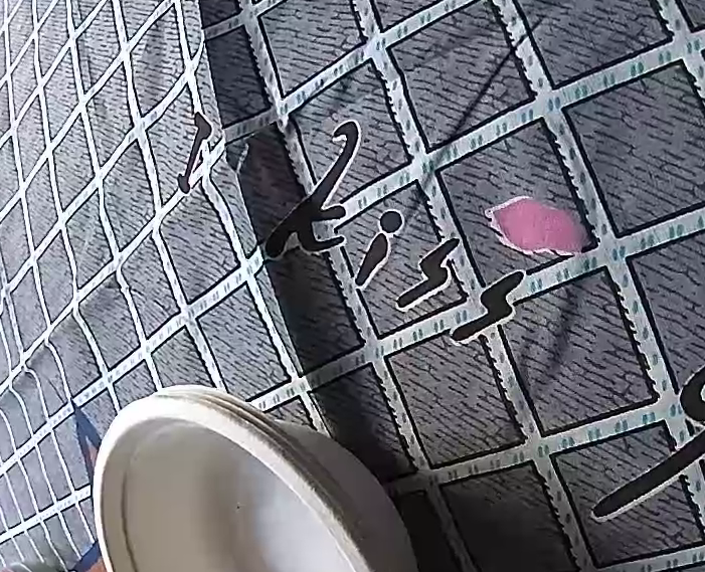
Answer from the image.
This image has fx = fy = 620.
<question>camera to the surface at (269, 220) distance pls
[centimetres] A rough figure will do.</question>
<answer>approximately 21cm</answer>
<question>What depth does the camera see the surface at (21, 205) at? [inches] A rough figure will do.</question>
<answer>approximately 13in</answer>
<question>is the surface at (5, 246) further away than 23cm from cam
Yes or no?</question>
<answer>yes</answer>
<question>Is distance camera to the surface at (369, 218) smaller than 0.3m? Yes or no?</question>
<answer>yes</answer>
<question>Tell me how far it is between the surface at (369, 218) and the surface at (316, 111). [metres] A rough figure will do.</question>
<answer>approximately 0.04m</answer>
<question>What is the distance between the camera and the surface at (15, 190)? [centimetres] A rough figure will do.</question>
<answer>approximately 34cm</answer>
